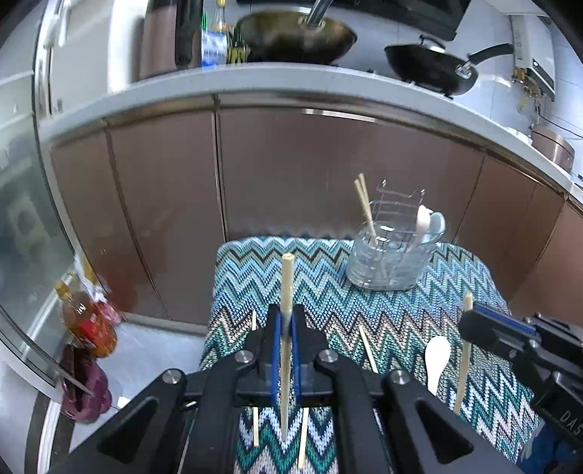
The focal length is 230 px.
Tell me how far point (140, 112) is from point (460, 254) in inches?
29.90

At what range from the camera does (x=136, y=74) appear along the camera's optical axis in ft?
1.10

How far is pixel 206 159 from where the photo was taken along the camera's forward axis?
0.40 m

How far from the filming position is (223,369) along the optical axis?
70mm

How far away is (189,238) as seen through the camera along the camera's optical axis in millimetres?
505

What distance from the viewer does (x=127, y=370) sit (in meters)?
0.59

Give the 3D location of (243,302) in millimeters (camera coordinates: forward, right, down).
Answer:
(337, -72, 98)

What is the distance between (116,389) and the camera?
20.45 inches

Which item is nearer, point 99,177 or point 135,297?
point 99,177

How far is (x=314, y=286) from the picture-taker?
15.08 inches

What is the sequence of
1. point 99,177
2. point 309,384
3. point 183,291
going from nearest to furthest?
1. point 309,384
2. point 99,177
3. point 183,291

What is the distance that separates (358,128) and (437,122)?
0.16 metres

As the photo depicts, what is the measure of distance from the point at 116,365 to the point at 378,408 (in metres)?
0.97

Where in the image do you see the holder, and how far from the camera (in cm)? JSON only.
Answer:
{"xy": [392, 259], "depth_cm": 33.2}

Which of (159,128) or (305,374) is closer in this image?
(305,374)

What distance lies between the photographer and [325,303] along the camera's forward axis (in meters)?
0.35

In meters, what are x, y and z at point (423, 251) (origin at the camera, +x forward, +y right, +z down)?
(0.324, 0.208, 0.020)

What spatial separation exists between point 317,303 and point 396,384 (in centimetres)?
30.0
